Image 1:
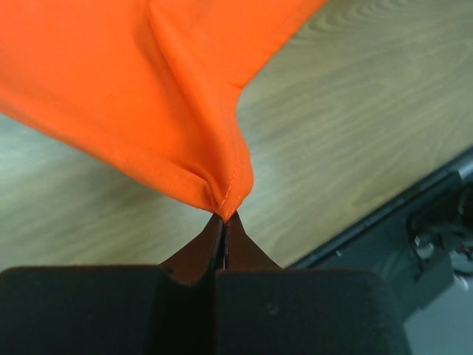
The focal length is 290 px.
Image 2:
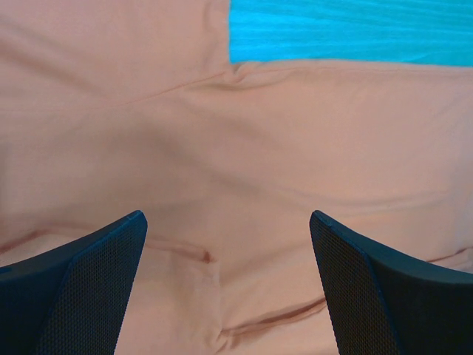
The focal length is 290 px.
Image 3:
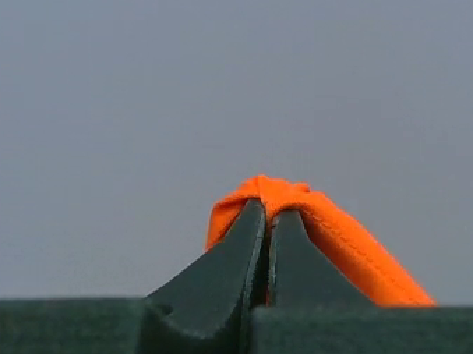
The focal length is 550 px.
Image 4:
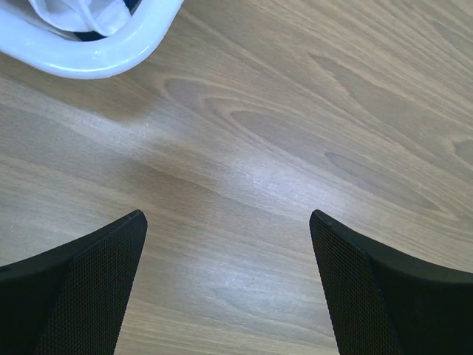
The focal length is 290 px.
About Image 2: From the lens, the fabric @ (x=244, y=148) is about 24 centimeters away.
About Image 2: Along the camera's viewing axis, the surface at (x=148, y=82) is 20 centimeters out.
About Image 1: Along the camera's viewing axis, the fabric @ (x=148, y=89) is 20 centimeters out.
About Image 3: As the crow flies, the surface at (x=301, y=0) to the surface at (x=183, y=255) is 34 centimeters.
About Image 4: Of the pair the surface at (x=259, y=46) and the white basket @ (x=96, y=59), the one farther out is the surface at (x=259, y=46).
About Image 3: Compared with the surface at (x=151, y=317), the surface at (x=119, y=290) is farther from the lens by 67 centimeters.
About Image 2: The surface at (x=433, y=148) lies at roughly 33 centimeters from the camera.
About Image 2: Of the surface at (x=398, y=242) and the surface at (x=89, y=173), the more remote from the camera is the surface at (x=398, y=242).
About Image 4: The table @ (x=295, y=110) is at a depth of 25 centimeters.
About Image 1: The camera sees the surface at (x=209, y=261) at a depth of 8 centimeters.
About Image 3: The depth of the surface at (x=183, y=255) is 68 centimeters.
